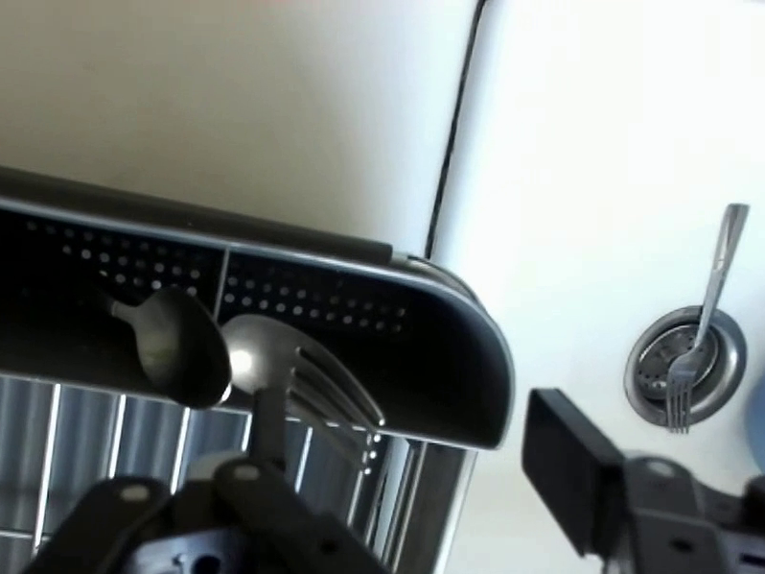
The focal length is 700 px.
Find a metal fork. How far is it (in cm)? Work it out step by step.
Position in the image: (685, 368)
Opposite edges: (670, 431), (732, 203)
Apparent size = sqrt((732 - 670)**2 + (431 - 203)**2) = 236 px
Actual size ~ 20.5 cm
Distance from the camera = focal length * actual size / apparent size = 700 * 20.5 / 236 = 60.8 cm
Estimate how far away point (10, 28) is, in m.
0.330
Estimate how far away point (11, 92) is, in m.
0.337
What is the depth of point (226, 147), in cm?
35.4
